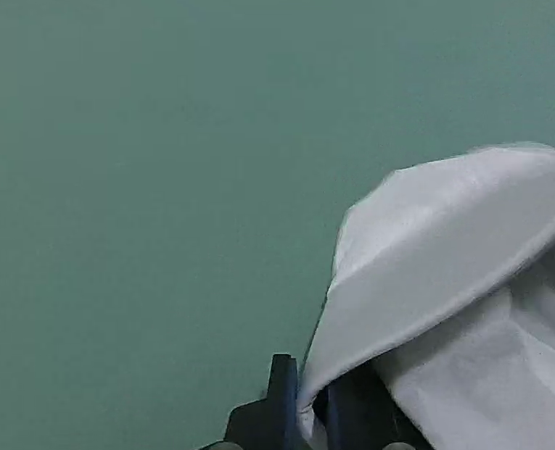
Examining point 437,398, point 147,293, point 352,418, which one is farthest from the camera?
point 147,293

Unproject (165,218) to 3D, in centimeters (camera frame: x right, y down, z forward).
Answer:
(-4.7, -0.3, 18.3)

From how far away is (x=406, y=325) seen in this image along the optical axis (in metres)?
0.099

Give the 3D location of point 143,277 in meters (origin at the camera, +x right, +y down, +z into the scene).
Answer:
(-0.051, 0.020, 0.164)

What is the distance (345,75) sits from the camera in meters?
0.264

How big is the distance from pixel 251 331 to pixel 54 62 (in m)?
0.241

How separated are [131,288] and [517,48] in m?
0.355

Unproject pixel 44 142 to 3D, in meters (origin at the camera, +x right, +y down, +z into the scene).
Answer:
(-0.125, -0.045, 0.214)

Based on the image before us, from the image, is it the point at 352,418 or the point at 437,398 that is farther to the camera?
the point at 437,398

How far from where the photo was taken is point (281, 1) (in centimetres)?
33.8

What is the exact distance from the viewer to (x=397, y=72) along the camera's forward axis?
10.73 inches

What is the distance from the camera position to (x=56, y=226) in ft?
0.585

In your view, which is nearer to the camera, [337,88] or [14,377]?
[14,377]

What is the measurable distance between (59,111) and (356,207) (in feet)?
0.579

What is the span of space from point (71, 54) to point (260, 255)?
0.217 m

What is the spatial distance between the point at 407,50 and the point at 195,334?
0.251 metres

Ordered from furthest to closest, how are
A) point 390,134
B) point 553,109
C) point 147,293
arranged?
point 553,109 > point 390,134 > point 147,293

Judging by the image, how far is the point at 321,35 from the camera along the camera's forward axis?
0.299m

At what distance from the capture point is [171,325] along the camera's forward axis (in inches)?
5.98

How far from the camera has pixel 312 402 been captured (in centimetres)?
10.3

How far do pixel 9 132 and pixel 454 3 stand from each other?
40.0cm

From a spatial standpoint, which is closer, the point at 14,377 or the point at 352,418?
the point at 352,418

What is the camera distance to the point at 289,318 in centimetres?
15.6
